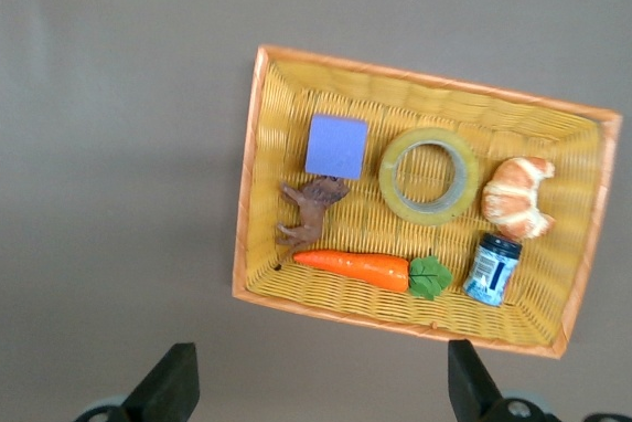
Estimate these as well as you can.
[request] Based on the wrist camera image, which vertical direction must the end effector shift to point directly at the yellow wicker tray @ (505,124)?
[reply] up
[request] Does reaching the yellow wicker tray mean moving the hand left or right?
[reply] right
[request] Which side would I find the tape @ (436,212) on relative to my fingers, left or right?
[reply] right
[request] Please estimate how far the purple cube lies ahead of the gripper tips along its pointing axis.
[reply] ~12 inches
